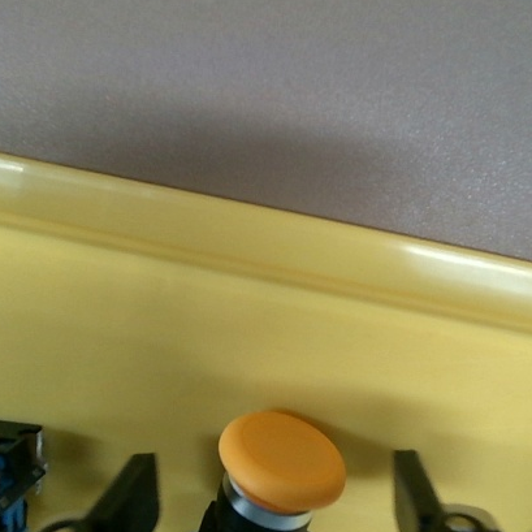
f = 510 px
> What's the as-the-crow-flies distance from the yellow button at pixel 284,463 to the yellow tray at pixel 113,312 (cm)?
7.2 centimeters
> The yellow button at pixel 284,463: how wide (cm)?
3.8 centimeters
